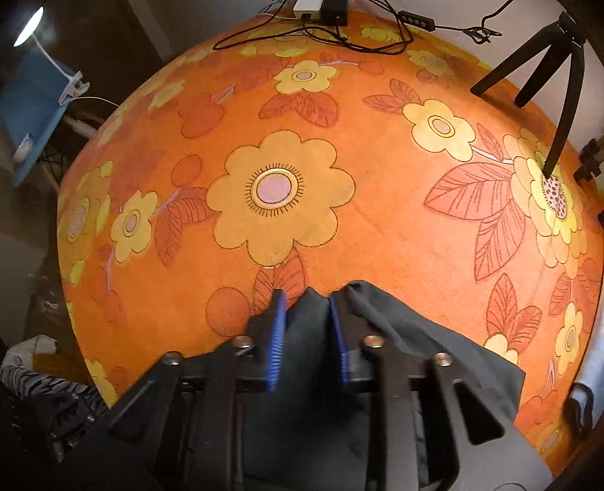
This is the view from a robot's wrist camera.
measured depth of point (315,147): 0.163 meters.
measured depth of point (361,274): 0.133 meters.
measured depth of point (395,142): 0.157 meters.
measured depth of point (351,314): 0.099 meters.
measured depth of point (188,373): 0.064 meters.
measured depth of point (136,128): 0.220 meters.
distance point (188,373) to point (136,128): 0.306 meters.
